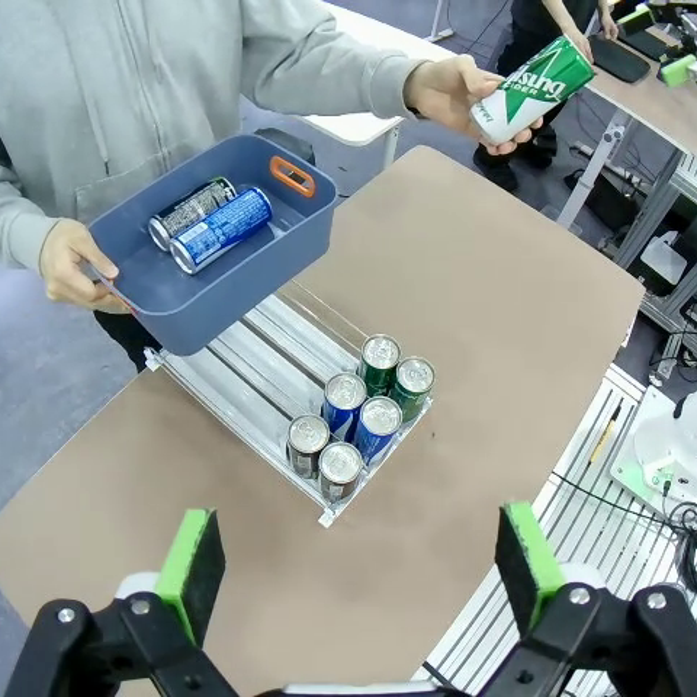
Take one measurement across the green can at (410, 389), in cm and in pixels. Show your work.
Actual span: about 4.7 cm
Edges: (393, 385), (429, 394)
Span in the image = sqrt((429 - 393)^2 + (394 - 385)^2) = 37 px
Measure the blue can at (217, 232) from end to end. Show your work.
Actual span: about 14.3 cm
Edges: (176, 261), (268, 199)
Span in the image = sqrt((268 - 176)^2 + (261 - 199)^2) = 111 px
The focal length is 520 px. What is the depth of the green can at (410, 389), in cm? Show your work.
Distance from the camera = focal length * actual span / span in the image = 520 * 4.7 / 37 = 66.1 cm
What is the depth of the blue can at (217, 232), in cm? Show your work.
Distance from the camera = focal length * actual span / span in the image = 520 * 14.3 / 111 = 67.0 cm
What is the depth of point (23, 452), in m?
1.51
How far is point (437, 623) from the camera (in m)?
0.64
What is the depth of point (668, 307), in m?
1.94
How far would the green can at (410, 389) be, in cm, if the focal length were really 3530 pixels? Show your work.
Distance from the camera = focal length * actual span / span in the image = 3530 * 4.7 / 37 = 448.4 cm
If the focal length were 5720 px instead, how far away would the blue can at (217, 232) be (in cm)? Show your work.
Distance from the camera = focal length * actual span / span in the image = 5720 * 14.3 / 111 = 736.9 cm
